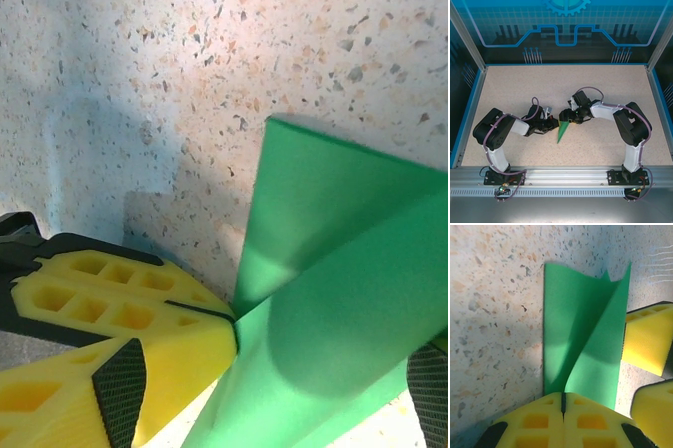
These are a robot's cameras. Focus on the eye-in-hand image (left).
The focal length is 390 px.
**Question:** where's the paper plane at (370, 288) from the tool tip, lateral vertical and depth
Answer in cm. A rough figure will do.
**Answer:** right by 2 / up by 2 / back by 0

